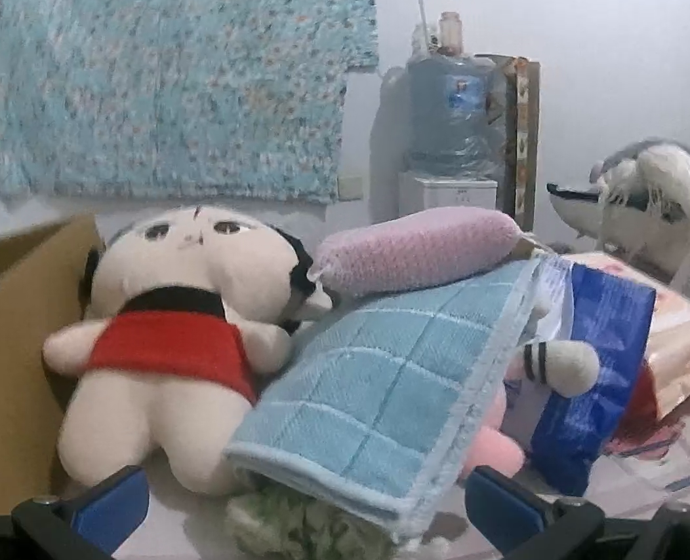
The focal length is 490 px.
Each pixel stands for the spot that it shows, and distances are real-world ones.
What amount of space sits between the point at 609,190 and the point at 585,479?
0.381 m

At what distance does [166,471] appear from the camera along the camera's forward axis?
9.60 inches

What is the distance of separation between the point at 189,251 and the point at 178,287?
0.095ft

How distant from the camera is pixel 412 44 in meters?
1.709

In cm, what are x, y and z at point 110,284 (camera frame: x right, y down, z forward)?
(-15.9, -0.1, 30.4)

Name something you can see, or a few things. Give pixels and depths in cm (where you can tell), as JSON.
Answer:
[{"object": "water bottle", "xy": [454, 107]}, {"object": "blue quilted cloth", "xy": [382, 395], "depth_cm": 19.5}, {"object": "patterned blue cloth", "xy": [179, 54], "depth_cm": 166.1}, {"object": "pink knitted roll", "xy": [422, 247], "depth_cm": 24.2}, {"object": "plush doll", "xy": [166, 349], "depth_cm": 25.5}]

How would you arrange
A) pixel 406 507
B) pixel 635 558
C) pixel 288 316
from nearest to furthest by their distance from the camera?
pixel 635 558 < pixel 406 507 < pixel 288 316

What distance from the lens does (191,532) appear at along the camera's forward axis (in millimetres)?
205

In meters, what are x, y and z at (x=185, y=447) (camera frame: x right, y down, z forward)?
(-0.079, 0.082, 0.221)

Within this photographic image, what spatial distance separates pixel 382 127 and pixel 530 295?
1.736 meters

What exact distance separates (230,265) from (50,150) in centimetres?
185.3

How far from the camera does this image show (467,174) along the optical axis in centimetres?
168.6

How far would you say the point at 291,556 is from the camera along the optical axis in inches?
7.20

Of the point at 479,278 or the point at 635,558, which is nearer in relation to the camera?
the point at 635,558

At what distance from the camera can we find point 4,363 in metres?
0.225

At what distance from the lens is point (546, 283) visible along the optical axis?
0.256 m

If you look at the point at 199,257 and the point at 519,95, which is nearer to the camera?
the point at 199,257

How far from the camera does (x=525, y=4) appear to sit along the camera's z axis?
166.7 centimetres
